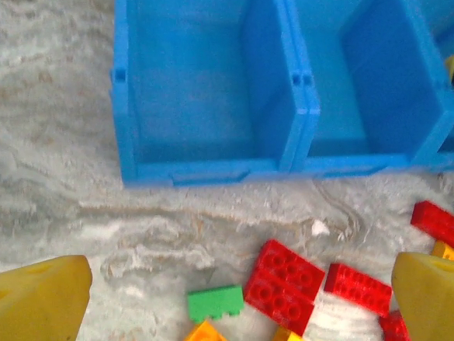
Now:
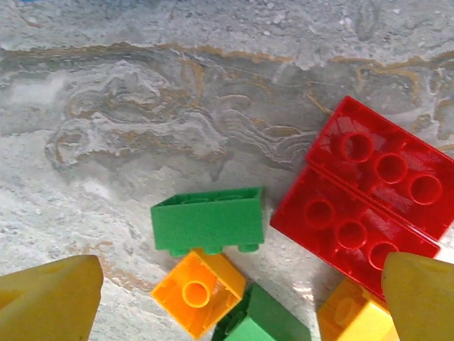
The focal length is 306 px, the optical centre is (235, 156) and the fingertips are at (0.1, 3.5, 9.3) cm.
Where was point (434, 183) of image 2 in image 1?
[308, 276]
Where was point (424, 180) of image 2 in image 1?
[304, 275]
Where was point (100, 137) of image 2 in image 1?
[140, 259]
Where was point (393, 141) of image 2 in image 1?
[290, 258]
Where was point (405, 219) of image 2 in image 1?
[300, 293]
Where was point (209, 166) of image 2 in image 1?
[205, 275]
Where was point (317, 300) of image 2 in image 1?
out of view
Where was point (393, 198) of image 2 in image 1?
[294, 284]
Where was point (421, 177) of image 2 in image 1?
[303, 274]
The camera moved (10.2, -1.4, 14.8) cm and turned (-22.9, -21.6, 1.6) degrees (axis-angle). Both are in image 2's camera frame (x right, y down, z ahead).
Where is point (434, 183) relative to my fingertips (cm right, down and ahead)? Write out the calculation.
In image 1: (308, 276)
Lens distortion: small
Corrected for the turn = (308, 276) rotated by (22.9, 21.6, -1.6) degrees = (441, 152)
Disparity in y = 152 - 183 = -31 px
Pixels from centre = 152 - 156 = -4 px
Depth = (focal length · move down - pixels from centre · move ahead) / disparity = (306 · (-1.4) - (-4) · 14.8) / (-31) = (-428.4 - (-59.2)) / (-31) = -369.2 / (-31) = 11.9 cm
Right of the camera ≈ 7.9 cm
Down from the camera ≈ 1.1 cm
Offset = (right, down, depth) - fingertips = (7.9, 1.1, 11.9) - (0.1, 3.5, 9.3) = (7.8, -2.4, 2.6) cm
If I closed now, would that point be between the fingertips? no
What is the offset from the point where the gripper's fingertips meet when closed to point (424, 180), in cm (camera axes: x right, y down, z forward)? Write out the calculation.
In image 1: (304, 275)
Lens distortion: small
Corrected for the turn = (304, 275) rotated by (22.9, 21.6, -1.6) degrees = (436, 151)
Disparity in y = 151 - 180 = -29 px
Pixels from centre = 151 - 156 = -5 px
Depth = (focal length · move down - pixels from centre · move ahead) / disparity = (306 · (-1.4) - (-5) · 14.8) / (-29) = (-428.4 - (-74)) / (-29) = -354.4 / (-29) = 12.2 cm
Right of the camera = (x - centre x) · depth / focal length = (424 - 235) · 12.2 / 306 = 7.5 cm
Down from the camera = (y - centre y) · depth / focal length = (180 - 156) · 12.2 / 306 = 1.0 cm
Offset = (right, down, depth) - fingertips = (7.5, 1.0, 12.2) - (0.1, 3.5, 9.3) = (7.4, -2.5, 2.9) cm
If I closed now, would that point be between the fingertips? no
